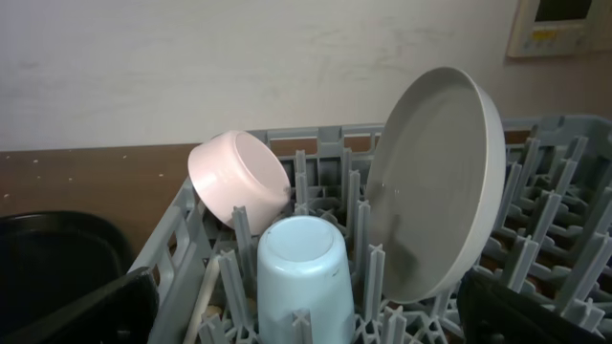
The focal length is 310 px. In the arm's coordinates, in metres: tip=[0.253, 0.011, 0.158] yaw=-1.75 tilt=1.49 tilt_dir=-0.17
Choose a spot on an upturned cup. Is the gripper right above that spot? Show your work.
Upturned cup: at (301, 263)
Going straight down, the gripper lands: below the picture
Offset right in the picture ≈ -0.006 m
Offset up in the picture ≈ 0.071 m
Picture right, in the arm's axes = (cos(yaw), sin(yaw)) = (cos(-1.75), sin(-1.75)) = (-0.178, -0.984)
Picture up, in the arm's axes = (-sin(yaw), cos(yaw)) = (0.984, -0.178)
Move = offset right × picture right + offset up × picture up = -0.006 × (-0.178, -0.984) + 0.071 × (0.984, -0.178) = (0.071, -0.007) m
Target = tip + move = (0.253, 0.011) + (0.071, -0.007) = (0.324, 0.004) m
Length of the move = √(0.071² + (-0.007)²) = 0.071 m
Lined up (within 0.02 m)? 0.071 ≥ 0.02, so no
